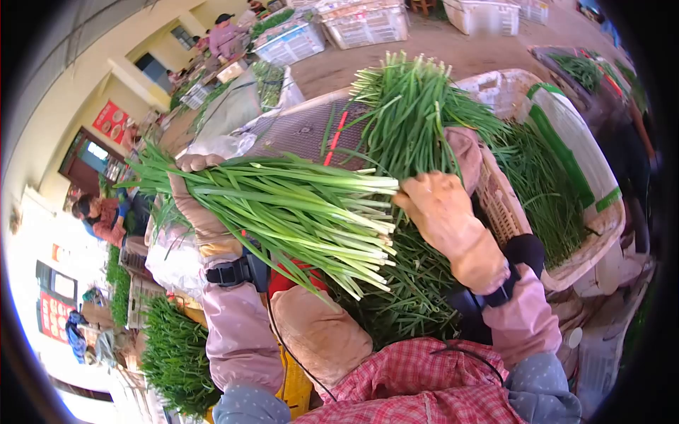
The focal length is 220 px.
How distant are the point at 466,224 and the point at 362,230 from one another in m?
0.126

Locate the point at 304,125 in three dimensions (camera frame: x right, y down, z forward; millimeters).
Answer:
(-93, -274, 690)

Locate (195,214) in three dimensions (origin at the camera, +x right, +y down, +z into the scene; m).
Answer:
(-0.195, 0.010, 0.266)

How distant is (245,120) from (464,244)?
1.005 meters

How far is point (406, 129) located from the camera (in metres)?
0.463

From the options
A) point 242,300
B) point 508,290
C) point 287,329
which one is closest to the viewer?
point 508,290

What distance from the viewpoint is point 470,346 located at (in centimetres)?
28.9

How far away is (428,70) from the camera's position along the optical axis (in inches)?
18.38

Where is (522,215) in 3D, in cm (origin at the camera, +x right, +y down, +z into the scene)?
(41.5, 1.8, 34.0)

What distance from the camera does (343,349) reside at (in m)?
0.382

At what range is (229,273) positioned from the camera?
10.72 inches

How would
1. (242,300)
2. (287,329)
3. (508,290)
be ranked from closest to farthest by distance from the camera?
1. (508,290)
2. (242,300)
3. (287,329)

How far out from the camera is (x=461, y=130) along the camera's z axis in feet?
1.443

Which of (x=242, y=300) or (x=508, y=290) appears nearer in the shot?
(x=508, y=290)

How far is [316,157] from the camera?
60.7 centimetres

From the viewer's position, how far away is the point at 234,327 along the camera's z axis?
0.250m

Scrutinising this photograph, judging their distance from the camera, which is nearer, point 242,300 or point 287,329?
point 242,300

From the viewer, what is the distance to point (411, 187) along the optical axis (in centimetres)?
26.1

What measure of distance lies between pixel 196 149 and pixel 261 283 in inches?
27.01

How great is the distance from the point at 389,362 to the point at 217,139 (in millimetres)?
949

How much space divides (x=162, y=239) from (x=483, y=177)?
3.677 ft

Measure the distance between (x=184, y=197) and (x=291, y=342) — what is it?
33.8 cm
